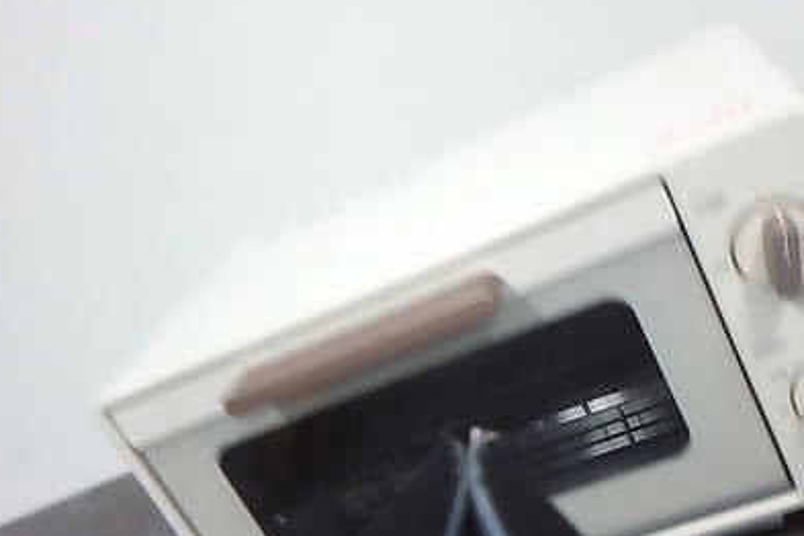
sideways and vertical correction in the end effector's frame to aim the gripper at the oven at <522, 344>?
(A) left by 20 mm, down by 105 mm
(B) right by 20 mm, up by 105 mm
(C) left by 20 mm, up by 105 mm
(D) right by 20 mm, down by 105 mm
D
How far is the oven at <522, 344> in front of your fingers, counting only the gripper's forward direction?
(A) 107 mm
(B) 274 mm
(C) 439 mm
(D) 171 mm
B
